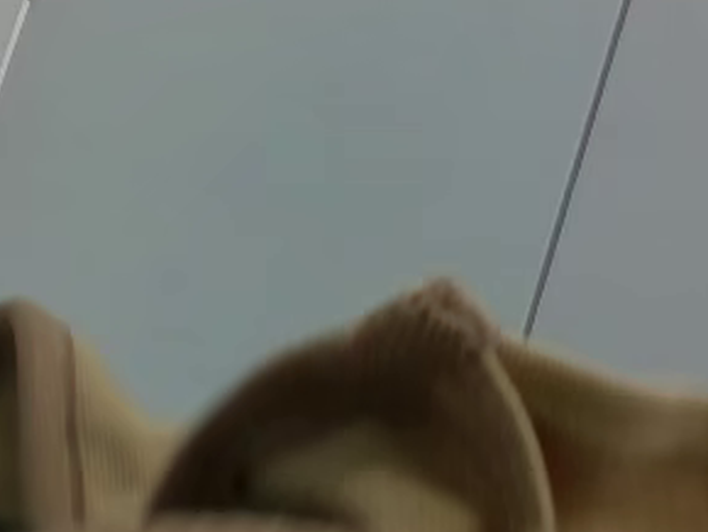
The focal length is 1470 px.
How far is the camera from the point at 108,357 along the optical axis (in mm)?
748

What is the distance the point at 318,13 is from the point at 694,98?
0.687ft

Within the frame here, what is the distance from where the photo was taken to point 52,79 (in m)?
0.85

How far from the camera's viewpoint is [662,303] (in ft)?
1.98

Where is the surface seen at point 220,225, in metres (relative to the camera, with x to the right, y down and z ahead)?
(-0.067, -0.020, 0.738)

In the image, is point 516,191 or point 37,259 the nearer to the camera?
point 516,191

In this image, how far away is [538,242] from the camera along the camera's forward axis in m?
0.64

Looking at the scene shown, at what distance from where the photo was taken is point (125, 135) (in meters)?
0.80

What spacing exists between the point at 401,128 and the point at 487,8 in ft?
0.22

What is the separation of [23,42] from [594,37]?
1.192 feet

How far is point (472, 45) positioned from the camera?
69.7 cm

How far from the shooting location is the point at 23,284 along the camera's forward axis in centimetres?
80.2

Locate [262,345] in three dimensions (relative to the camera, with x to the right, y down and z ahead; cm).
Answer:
(-4.3, 3.8, 69.9)

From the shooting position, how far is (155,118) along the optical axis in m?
0.79

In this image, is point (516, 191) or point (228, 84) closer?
point (516, 191)

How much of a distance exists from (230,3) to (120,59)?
2.95 inches

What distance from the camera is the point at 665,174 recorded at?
0.62m

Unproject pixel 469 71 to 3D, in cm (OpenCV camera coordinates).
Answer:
(5.3, -8.9, 69.2)

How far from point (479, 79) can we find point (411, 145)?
0.04m

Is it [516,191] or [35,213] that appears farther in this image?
[35,213]

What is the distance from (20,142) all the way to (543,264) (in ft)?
1.14
